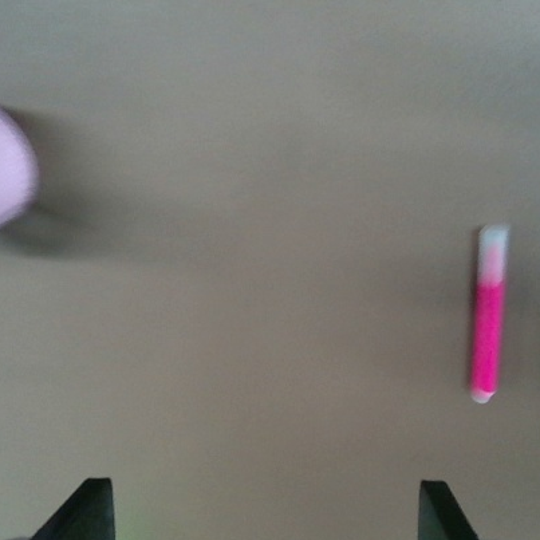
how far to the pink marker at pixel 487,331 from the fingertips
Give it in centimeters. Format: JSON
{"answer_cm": 23.1}
